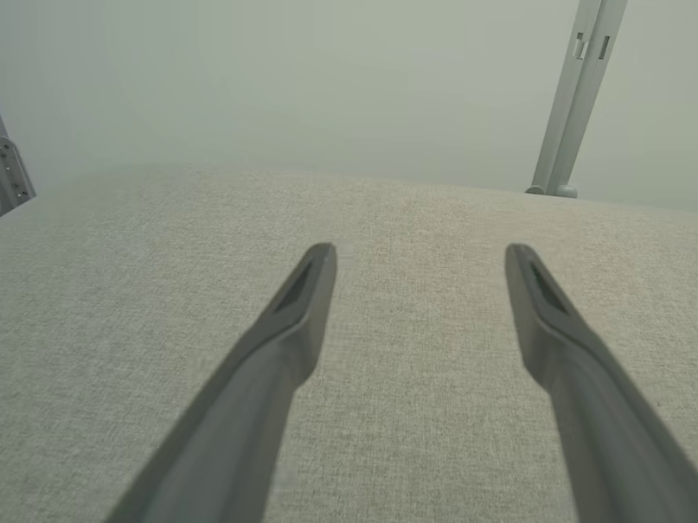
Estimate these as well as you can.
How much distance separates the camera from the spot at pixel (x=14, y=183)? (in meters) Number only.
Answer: 0.777
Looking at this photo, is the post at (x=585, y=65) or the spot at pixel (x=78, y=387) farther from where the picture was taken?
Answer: post at (x=585, y=65)
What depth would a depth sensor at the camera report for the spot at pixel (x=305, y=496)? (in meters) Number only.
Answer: 0.180
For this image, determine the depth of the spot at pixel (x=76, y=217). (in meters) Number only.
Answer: 0.339
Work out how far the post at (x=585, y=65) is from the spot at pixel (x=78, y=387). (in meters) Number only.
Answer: 0.667
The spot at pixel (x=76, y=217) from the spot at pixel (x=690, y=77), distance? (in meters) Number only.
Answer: 0.765
